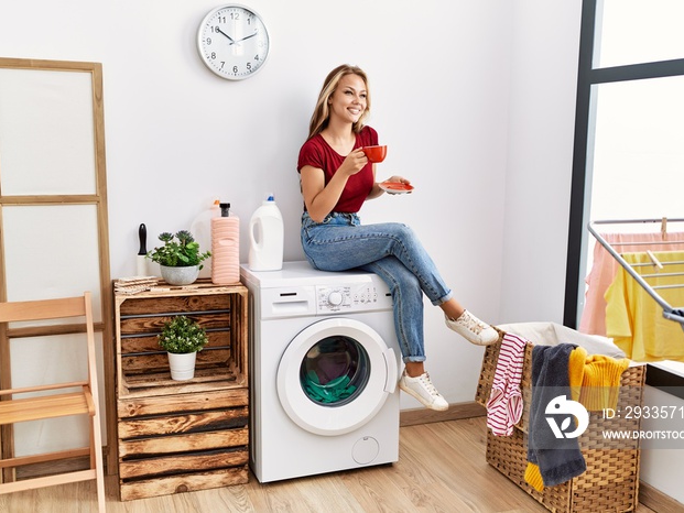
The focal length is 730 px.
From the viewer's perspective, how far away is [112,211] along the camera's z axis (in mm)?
2982

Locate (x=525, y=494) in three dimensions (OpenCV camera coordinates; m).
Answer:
(0.73, 0.94, 2.88)

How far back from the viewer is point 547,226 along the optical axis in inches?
133

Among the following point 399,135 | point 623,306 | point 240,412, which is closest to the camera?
point 623,306

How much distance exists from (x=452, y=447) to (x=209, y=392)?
46.1 inches

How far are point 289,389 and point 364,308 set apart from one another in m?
0.43

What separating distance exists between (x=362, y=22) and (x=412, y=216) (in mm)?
917

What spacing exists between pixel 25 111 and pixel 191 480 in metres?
1.55

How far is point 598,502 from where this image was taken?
2653mm

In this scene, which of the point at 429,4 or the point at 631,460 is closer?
the point at 631,460

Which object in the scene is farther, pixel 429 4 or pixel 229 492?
pixel 429 4

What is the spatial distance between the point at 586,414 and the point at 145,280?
5.70ft

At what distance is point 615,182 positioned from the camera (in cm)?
305

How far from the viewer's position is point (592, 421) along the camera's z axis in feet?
8.51

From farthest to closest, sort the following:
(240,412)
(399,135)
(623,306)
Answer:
(399,135) > (240,412) > (623,306)

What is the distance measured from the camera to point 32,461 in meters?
2.89

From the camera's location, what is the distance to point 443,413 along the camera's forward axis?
3.64m

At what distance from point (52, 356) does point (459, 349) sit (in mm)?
1898

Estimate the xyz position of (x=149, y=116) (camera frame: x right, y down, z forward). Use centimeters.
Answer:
(-79, -57, 299)

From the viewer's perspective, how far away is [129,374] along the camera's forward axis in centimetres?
301

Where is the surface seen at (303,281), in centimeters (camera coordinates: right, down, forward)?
(-15, 10, 283)

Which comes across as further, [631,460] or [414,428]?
[414,428]

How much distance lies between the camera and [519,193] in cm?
356
